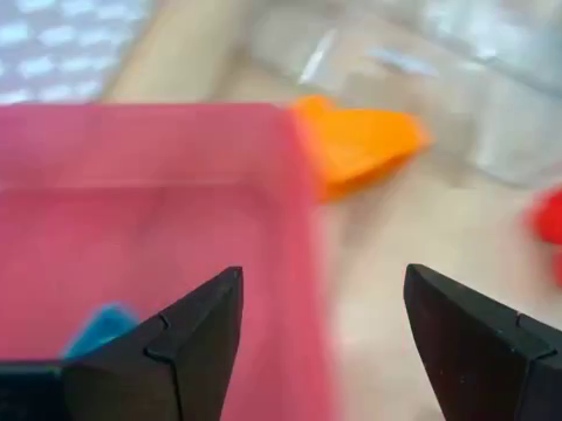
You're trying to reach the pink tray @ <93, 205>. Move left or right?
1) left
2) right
1
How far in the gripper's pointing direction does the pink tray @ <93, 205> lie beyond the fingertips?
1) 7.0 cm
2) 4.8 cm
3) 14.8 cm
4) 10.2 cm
4
